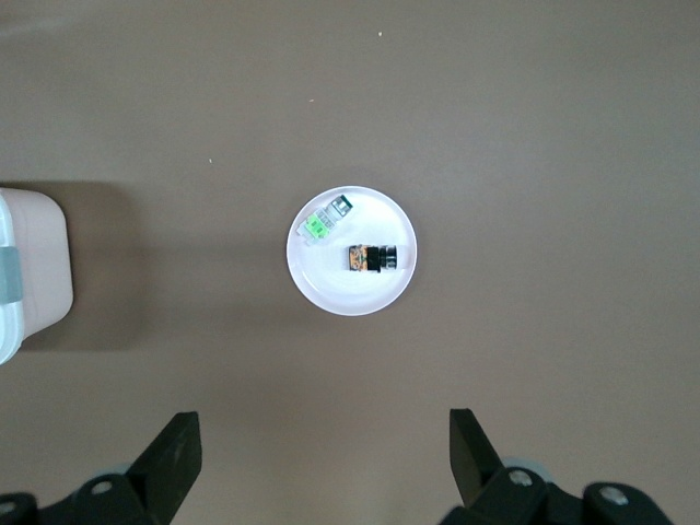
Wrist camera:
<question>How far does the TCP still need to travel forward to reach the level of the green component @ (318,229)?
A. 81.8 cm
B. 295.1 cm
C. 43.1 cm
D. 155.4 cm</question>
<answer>C</answer>
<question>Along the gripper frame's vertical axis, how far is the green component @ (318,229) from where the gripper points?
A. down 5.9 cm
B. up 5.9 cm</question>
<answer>B</answer>
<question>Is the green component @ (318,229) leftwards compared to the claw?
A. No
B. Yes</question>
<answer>B</answer>
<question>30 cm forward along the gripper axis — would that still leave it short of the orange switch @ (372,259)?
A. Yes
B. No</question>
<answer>A</answer>
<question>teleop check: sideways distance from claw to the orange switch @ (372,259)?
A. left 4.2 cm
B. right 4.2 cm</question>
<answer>B</answer>
